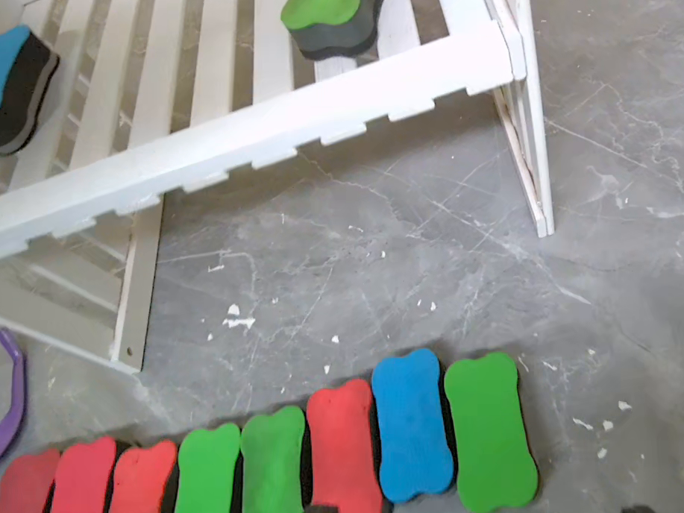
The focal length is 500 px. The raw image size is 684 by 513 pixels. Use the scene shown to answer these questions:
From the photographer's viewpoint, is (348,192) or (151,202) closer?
(151,202)

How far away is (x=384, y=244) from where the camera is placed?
0.344 meters

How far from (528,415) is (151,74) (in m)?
0.255

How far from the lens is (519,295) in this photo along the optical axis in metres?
0.287

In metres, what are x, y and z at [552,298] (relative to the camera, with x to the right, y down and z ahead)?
(0.125, 0.024, 0.278)

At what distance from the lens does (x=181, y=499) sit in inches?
11.85

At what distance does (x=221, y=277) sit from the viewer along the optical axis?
38.6 centimetres

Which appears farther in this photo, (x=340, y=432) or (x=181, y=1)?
(x=181, y=1)

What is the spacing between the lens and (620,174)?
11.55 inches

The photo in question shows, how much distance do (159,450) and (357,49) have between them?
23.4 centimetres

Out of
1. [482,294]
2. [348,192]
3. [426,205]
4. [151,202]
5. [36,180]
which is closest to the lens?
[151,202]

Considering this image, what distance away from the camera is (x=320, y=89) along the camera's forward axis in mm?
218

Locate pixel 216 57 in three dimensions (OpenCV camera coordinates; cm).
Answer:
(-5.8, -9.3, 27.1)

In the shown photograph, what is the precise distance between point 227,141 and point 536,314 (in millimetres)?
184

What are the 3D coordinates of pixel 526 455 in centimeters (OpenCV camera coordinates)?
(9.0, 9.1, 23.2)

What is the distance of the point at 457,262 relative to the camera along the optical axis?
0.315m

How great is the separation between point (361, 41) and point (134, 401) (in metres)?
0.263

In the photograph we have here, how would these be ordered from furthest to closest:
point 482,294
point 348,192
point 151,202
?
point 348,192 → point 482,294 → point 151,202

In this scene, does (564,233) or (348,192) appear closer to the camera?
(564,233)

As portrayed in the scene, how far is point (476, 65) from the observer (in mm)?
195

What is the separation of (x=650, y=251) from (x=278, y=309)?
239 millimetres

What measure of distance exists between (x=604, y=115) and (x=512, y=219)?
3.91 inches

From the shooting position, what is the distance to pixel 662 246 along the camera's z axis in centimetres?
26.3
